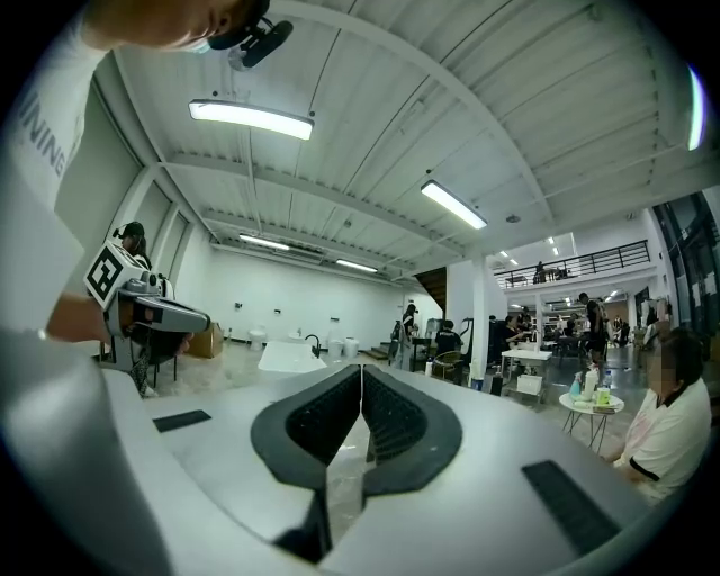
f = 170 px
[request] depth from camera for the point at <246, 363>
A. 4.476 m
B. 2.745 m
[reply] B
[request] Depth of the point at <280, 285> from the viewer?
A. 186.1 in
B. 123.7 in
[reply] A
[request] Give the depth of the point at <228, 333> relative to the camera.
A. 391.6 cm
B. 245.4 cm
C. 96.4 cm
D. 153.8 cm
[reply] A
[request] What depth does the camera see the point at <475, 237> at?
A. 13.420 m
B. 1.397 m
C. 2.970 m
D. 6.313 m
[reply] C
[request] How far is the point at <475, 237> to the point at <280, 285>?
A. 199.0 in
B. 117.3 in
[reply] A
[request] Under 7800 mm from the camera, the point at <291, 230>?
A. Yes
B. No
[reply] A
